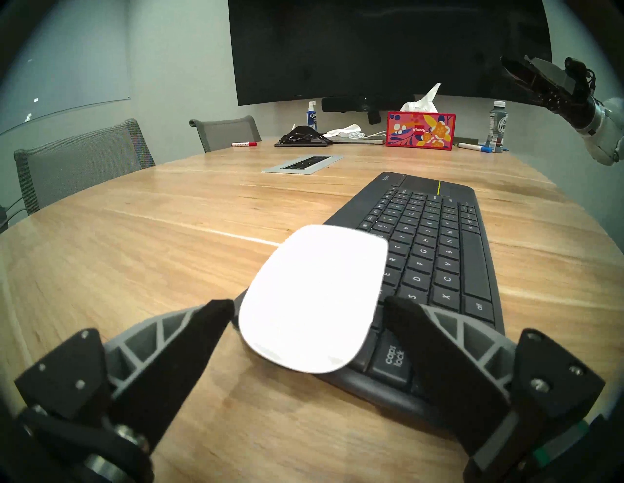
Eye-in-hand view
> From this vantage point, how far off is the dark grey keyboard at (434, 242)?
18.4 cm
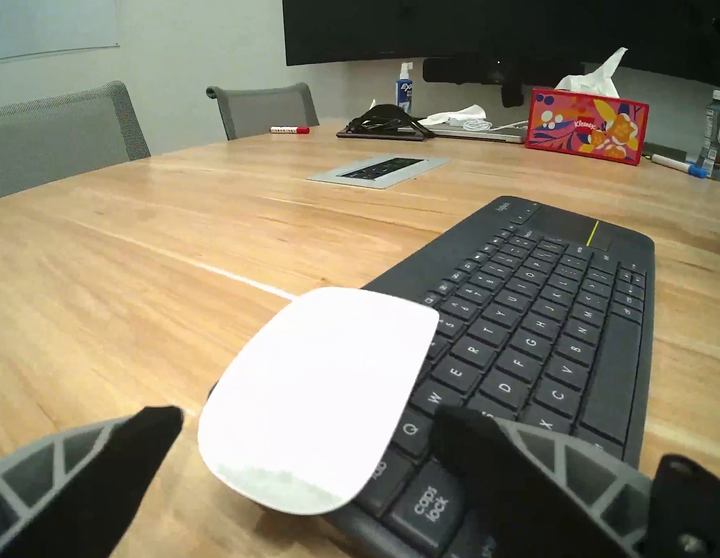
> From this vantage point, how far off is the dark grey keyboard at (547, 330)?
18.4 cm
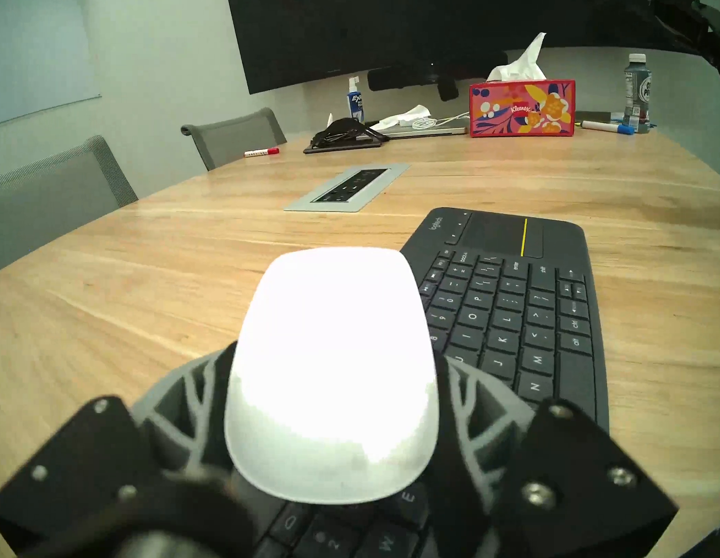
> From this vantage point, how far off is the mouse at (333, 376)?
9.7 cm
